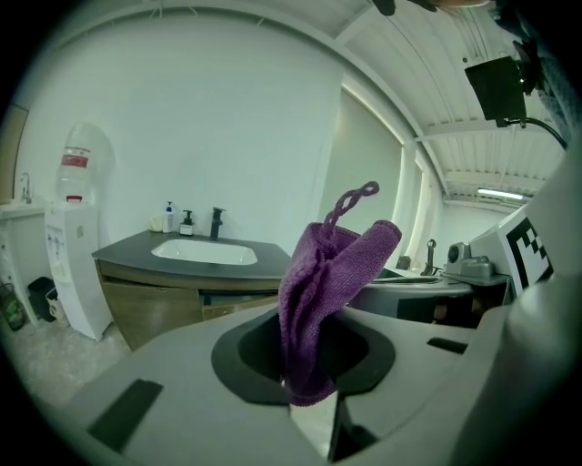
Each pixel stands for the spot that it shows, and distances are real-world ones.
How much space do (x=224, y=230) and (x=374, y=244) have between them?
87.6 cm

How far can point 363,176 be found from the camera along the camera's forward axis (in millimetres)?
1351

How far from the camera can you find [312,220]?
3.529 feet

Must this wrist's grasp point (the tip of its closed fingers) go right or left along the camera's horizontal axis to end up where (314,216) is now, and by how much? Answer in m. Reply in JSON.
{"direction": "right", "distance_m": 0.150}

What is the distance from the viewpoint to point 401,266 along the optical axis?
2.250 meters

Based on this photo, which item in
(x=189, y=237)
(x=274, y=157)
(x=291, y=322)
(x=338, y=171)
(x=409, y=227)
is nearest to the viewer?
(x=291, y=322)

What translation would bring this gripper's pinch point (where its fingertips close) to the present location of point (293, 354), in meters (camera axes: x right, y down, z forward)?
(-0.009, 0.031, -0.032)

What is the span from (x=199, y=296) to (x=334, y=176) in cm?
127.0

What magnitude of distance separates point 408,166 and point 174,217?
9.915 ft

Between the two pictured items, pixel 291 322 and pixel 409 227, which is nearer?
pixel 291 322

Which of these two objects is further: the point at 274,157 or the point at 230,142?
the point at 274,157

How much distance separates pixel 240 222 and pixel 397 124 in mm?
2487

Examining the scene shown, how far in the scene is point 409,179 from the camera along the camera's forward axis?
5.896 feet

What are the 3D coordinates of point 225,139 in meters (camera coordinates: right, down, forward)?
(-0.410, -0.569, 0.680)

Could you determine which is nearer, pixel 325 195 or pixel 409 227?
pixel 325 195

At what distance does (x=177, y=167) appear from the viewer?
0.600m

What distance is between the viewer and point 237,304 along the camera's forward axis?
1.404ft

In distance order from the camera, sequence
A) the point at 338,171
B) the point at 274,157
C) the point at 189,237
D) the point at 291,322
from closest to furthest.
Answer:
1. the point at 291,322
2. the point at 189,237
3. the point at 274,157
4. the point at 338,171

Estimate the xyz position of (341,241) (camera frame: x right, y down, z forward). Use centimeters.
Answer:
(3.6, 0.6, 10.1)

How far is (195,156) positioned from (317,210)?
0.917 meters

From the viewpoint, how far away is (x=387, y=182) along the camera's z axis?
1.628m

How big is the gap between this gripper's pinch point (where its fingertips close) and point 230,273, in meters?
0.389

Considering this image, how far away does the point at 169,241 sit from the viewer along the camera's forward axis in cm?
55.1

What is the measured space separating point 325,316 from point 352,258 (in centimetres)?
4.0

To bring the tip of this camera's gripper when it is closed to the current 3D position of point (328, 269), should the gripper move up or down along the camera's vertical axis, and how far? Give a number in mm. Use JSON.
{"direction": "up", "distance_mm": 31}

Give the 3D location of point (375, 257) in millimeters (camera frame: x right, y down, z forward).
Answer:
(50, 14, 77)

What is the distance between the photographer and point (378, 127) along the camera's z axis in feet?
4.470
